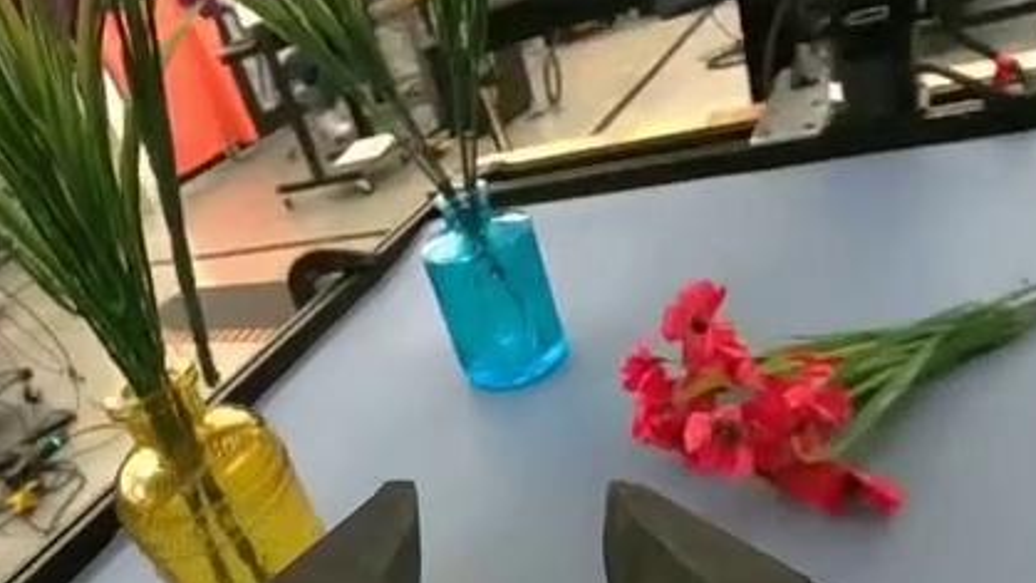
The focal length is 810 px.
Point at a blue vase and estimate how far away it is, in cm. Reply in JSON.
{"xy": [479, 246], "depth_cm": 42.4}
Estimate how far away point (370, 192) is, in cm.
407.7
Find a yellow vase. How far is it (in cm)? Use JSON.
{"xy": [221, 524], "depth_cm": 28.1}
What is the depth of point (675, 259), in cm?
51.9
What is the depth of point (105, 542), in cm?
44.4
